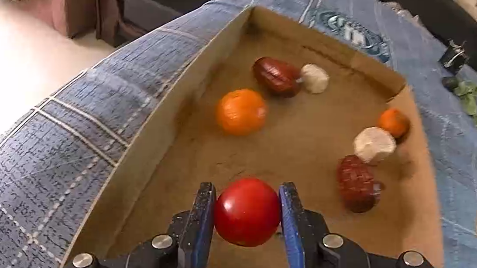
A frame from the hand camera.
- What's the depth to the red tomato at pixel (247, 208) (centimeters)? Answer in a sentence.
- The distance between the lens and the red tomato at pixel (247, 208) is 11 cm.
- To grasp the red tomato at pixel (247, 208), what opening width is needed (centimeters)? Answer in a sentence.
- For the red tomato at pixel (247, 208), the width is 3 cm.
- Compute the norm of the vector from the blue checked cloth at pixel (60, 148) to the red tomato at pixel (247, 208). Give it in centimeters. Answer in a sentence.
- The direct distance between the blue checked cloth at pixel (60, 148) and the red tomato at pixel (247, 208) works out to 12 cm.
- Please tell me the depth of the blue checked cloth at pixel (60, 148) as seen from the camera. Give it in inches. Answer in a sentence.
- Along the camera's viewing axis, the blue checked cloth at pixel (60, 148) is 6 in out.
